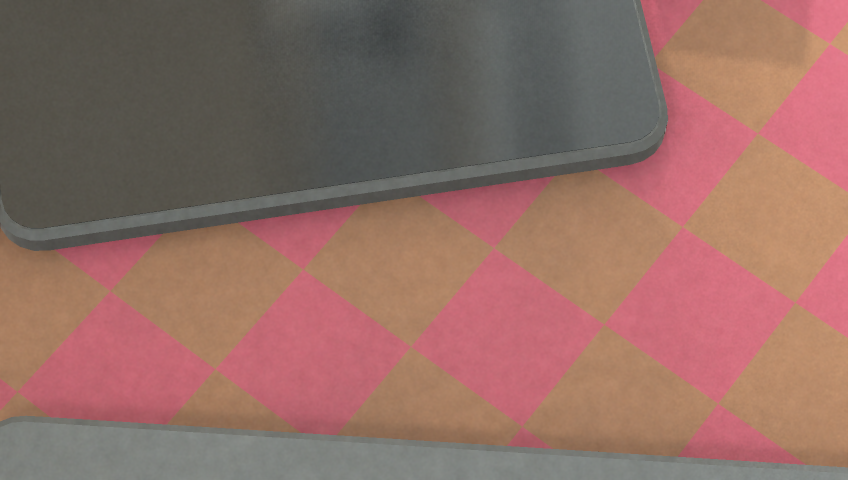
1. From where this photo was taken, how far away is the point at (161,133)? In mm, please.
That's 458 mm.
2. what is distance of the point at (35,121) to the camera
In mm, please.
Maybe 459 mm.
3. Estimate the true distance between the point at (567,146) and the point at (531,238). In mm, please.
Straight line: 21 mm.
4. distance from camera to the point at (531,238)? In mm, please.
Somewhere near 458 mm.
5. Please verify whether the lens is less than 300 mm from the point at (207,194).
no
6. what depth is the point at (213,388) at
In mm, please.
Estimated at 442 mm.
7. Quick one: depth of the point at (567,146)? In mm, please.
The point at (567,146) sits about 458 mm away.
